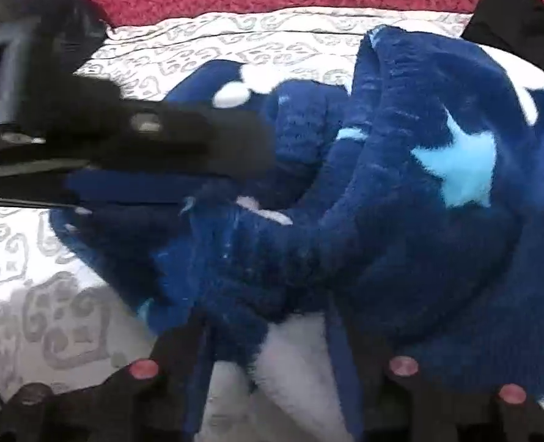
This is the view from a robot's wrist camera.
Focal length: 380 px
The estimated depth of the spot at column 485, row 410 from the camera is 0.068 metres.
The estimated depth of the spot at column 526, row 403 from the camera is 0.064 metres.
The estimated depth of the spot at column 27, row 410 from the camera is 0.064 metres.
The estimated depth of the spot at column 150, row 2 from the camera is 0.542 metres.
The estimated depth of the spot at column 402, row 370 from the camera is 0.080 metres.
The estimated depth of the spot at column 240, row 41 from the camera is 0.484 metres.
